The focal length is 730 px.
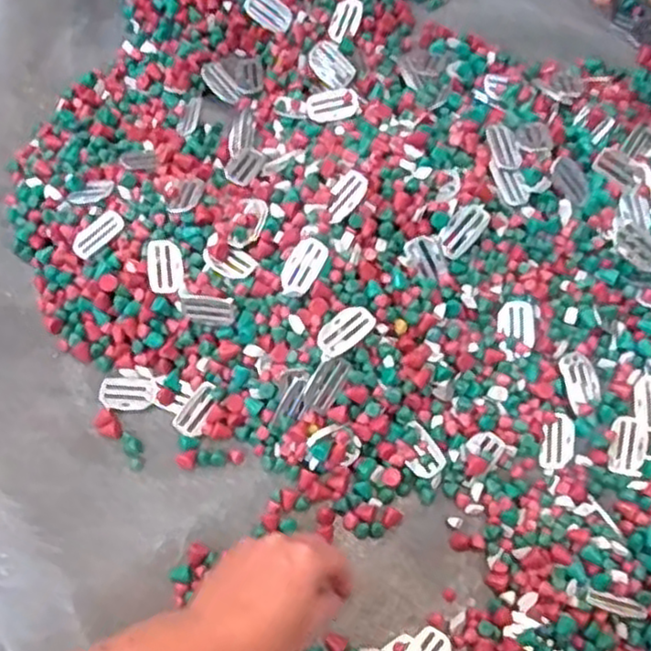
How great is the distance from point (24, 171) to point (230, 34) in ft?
0.817

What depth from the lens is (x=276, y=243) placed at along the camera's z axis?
60.1 centimetres

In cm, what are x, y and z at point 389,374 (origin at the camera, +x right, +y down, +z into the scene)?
(5.0, 3.9, 57.5)

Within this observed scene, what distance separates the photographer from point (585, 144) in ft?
2.125

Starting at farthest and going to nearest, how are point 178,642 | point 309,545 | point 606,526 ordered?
point 606,526
point 309,545
point 178,642

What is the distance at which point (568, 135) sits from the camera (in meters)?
0.654

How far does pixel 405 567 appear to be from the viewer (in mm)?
555

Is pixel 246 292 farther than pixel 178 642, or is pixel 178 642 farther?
pixel 246 292

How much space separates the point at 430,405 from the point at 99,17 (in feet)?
1.680

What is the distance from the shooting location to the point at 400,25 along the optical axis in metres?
0.758

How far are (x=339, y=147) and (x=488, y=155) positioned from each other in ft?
0.414

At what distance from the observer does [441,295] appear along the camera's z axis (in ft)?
1.971

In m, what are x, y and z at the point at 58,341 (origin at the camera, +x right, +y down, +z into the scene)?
(-0.225, 0.014, 0.607)

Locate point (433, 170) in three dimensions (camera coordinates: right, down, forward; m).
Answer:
(0.089, -0.126, 0.612)

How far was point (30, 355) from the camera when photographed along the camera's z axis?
0.604m

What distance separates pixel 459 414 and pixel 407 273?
12.2 cm

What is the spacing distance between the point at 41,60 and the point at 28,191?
0.502ft

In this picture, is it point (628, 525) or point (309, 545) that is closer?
point (309, 545)

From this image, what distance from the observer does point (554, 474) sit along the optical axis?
580 mm

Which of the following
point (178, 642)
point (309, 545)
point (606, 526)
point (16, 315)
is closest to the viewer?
point (178, 642)

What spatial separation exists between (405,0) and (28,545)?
62.6 centimetres

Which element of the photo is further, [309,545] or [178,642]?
[309,545]

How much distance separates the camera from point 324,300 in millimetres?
580
